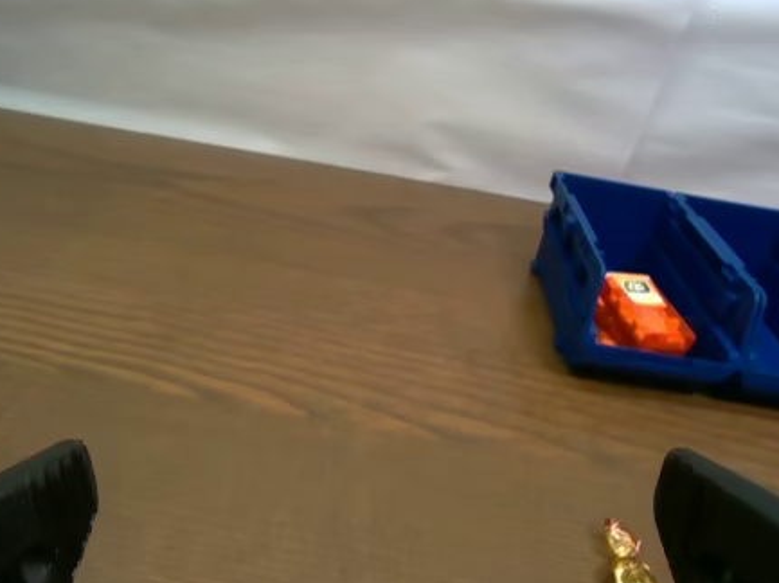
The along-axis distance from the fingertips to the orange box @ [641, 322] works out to 25.5 cm.
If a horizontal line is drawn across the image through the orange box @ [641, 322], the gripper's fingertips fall below it.
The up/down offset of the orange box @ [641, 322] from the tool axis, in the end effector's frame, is 12.2 cm down.
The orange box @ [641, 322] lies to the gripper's right.
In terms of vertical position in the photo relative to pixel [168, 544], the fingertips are further up.
